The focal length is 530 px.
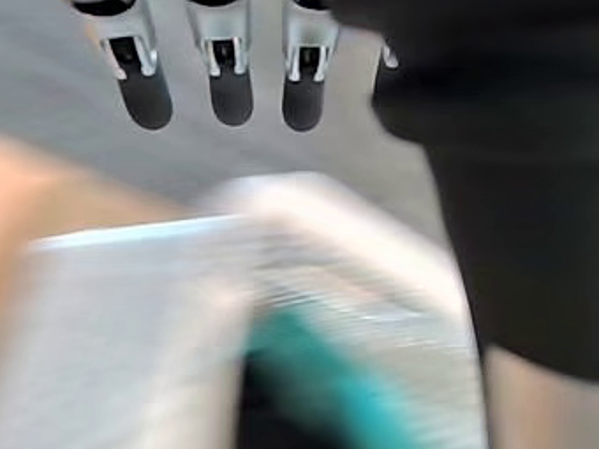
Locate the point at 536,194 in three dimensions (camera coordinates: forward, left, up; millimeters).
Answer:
(73, -31, 4)

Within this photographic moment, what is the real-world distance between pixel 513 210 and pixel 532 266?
0.037 feet

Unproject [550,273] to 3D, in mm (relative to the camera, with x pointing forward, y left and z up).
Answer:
(83, -37, -7)

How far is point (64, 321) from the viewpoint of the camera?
256mm

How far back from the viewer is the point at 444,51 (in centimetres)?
6.8

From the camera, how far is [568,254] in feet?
0.25

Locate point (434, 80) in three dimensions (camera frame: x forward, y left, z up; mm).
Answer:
(69, -18, 19)

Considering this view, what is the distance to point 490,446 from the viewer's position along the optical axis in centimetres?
12.0

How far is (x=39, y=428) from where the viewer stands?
23.9cm

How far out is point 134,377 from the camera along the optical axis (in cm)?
24.5

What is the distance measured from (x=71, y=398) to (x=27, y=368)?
2.7cm

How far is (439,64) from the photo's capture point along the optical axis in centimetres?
6.8

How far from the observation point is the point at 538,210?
0.07m

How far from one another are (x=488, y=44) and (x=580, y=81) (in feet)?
0.04

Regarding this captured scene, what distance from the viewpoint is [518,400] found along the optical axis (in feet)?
0.34
